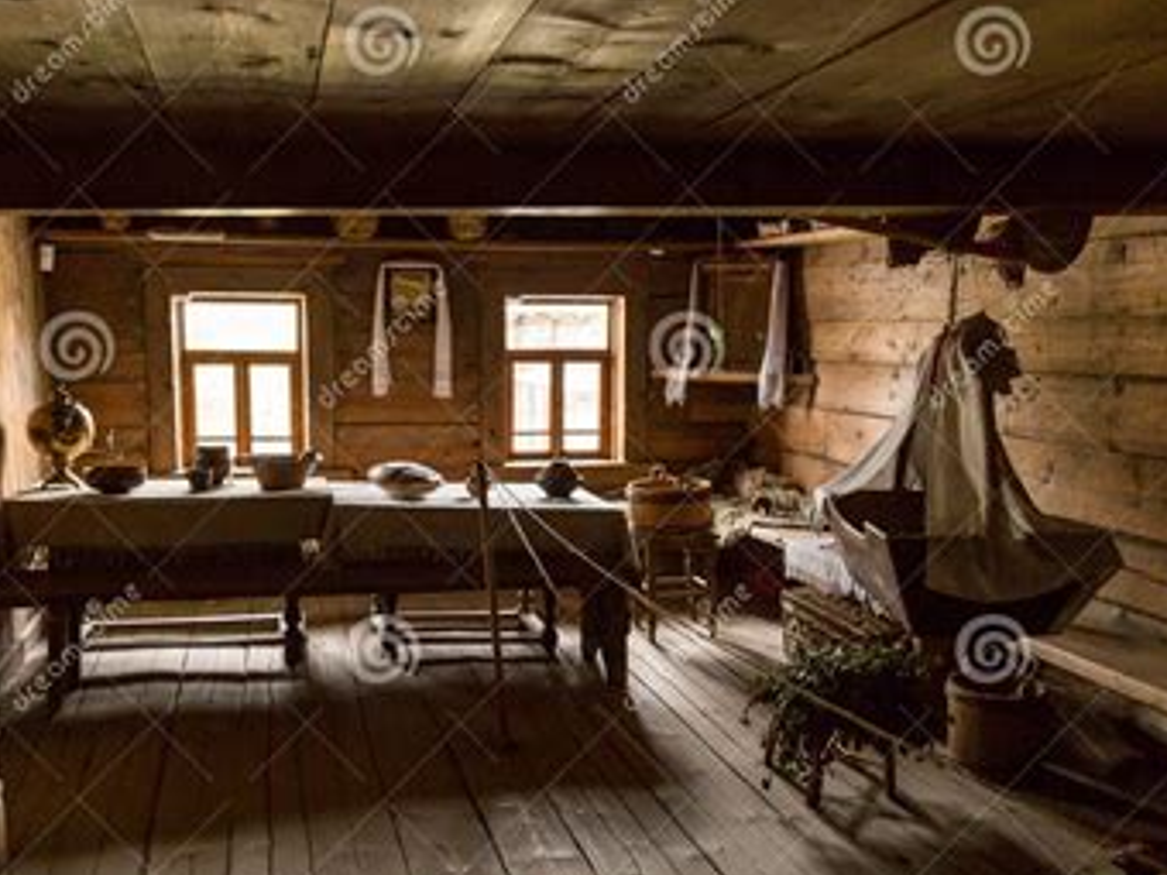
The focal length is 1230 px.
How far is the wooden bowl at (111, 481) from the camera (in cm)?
627.3
